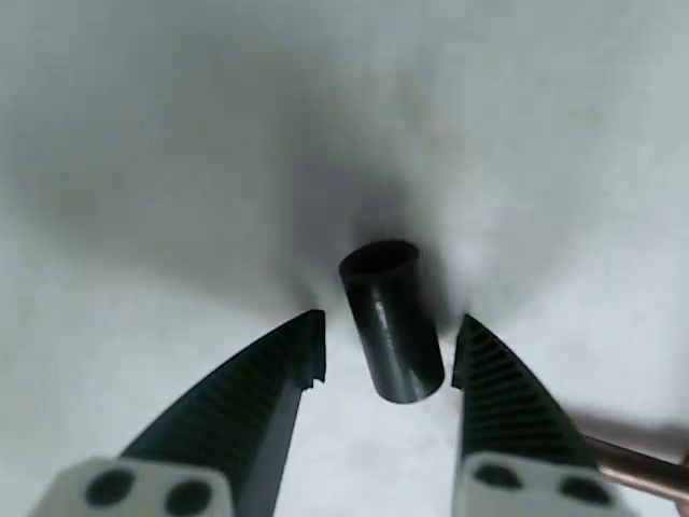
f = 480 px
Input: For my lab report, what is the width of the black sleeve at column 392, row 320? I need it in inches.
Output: Around 0.7 in, I'd say.
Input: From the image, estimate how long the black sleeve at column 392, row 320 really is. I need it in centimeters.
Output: I make the black sleeve at column 392, row 320 about 3.9 cm.
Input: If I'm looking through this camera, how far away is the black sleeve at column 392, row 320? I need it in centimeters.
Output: Depth: 10.8 cm.
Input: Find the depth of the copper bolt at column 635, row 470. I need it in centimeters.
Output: Its depth is about 13.0 cm.
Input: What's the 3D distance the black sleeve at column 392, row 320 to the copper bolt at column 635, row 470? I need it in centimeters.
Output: It comes to 8.2 cm.
